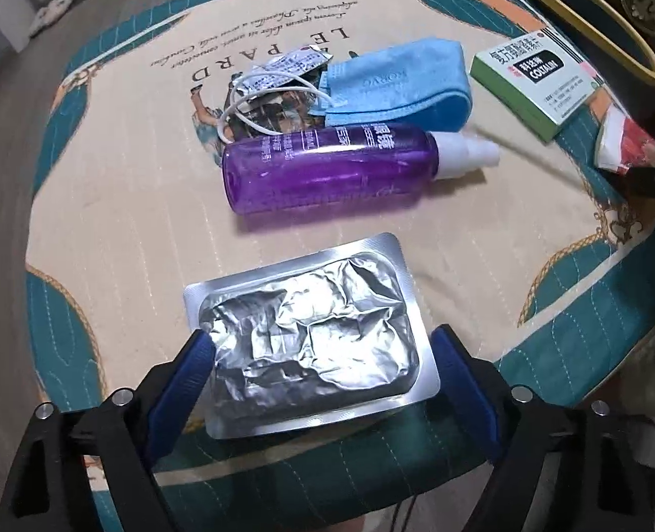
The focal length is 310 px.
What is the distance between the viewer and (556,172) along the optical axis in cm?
14.3

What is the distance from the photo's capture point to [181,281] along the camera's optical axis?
0.427ft

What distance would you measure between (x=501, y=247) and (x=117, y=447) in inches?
6.45

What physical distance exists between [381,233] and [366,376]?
0.057m

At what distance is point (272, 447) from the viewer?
111 millimetres

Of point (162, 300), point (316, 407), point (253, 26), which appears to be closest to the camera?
point (316, 407)

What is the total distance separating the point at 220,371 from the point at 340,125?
0.119 metres

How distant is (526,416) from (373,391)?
5.7 cm

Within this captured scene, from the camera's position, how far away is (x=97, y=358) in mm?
119

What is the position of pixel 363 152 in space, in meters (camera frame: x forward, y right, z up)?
(0.118, 0.014, 0.046)

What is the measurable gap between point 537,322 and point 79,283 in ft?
0.771

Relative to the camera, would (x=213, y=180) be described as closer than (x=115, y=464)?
No

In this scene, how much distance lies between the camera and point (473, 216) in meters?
0.137

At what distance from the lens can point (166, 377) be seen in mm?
80

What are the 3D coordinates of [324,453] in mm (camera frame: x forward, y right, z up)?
(110, -1, -77)

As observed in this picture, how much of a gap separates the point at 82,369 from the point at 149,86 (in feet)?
0.606

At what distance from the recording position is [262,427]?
0.346 ft

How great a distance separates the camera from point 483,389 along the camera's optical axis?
7.4 cm

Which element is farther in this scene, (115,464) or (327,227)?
(327,227)

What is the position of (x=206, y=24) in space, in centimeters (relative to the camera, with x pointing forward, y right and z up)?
(17.8, -9.7, 19.1)

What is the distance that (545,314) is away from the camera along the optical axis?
12.3 centimetres

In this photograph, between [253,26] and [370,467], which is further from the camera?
[253,26]

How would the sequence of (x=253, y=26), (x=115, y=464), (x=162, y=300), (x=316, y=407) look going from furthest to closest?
(x=253, y=26) > (x=162, y=300) > (x=316, y=407) > (x=115, y=464)
